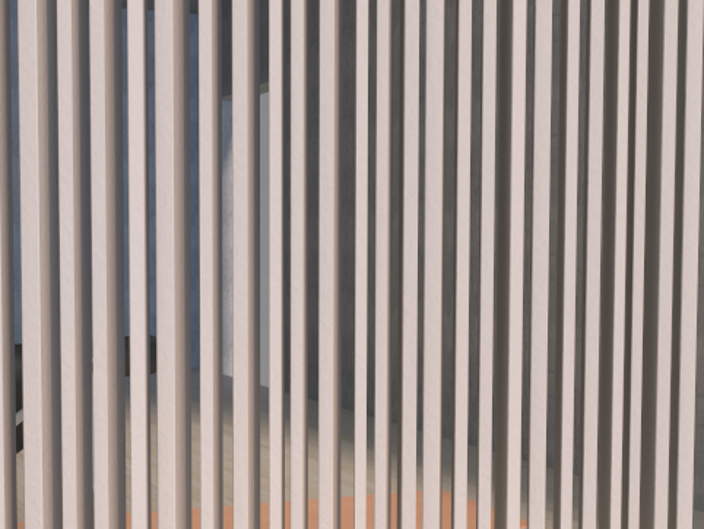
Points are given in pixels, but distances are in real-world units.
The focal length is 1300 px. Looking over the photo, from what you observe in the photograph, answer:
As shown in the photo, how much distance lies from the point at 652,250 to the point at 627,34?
8.7 inches

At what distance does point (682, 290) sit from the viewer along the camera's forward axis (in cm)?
133

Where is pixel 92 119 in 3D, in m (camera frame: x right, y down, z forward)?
(-0.22, -0.12, 1.09)

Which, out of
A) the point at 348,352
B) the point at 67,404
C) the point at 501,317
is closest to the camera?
the point at 67,404

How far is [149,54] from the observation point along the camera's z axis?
33.1 ft

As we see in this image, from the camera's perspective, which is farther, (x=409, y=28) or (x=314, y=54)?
(x=314, y=54)

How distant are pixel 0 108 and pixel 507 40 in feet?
1.61

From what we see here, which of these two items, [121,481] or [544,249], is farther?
[544,249]

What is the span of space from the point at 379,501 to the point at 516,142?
36cm

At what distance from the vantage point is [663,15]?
4.33 ft

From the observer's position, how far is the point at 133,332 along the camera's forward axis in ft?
3.61

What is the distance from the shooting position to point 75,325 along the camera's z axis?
108 centimetres

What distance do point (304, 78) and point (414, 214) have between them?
0.52 feet

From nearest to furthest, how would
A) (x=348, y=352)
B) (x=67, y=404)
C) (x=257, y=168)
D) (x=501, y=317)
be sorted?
(x=67, y=404)
(x=257, y=168)
(x=501, y=317)
(x=348, y=352)

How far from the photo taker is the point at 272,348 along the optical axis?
1.15 m

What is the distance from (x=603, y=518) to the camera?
133cm

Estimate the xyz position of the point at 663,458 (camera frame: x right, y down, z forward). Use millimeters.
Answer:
(319, 198, 1321)

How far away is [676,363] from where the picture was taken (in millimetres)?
1354

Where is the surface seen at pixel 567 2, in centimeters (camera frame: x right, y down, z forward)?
(21, -25, 127)

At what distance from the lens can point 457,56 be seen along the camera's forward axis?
1229 mm

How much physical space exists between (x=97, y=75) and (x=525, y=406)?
189 inches

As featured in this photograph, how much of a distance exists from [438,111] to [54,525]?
0.51m

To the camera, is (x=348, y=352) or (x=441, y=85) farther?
(x=348, y=352)
